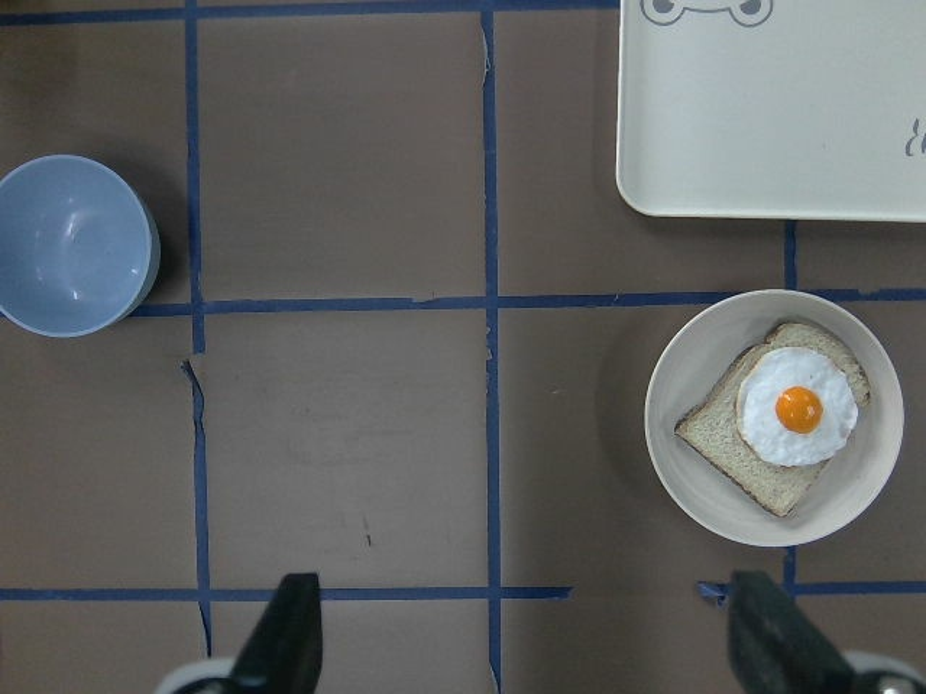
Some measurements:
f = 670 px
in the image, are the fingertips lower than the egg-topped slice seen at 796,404 Yes.
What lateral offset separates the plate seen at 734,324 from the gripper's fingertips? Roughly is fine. 8 inches right, approximately.
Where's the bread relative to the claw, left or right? Should be right.
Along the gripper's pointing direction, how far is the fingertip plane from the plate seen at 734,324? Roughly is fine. The plate seen at 734,324 is 15 inches ahead.
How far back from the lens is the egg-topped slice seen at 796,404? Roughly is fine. I'd say 20 inches.
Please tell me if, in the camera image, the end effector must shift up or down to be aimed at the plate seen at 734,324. Move up in the image.
